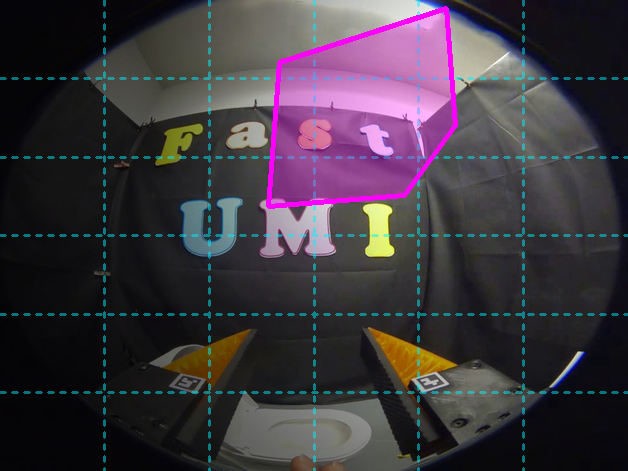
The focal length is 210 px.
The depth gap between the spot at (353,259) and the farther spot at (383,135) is 15.3 cm.
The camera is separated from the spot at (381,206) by 107.5 cm.
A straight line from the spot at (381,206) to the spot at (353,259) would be 35.7 cm long.
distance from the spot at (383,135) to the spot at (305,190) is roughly 69.9 cm
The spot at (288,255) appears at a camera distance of 98.0 cm.
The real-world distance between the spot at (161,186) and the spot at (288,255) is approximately 86.9 cm.
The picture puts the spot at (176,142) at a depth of 99.1 cm.
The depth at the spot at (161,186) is 93.9 cm.
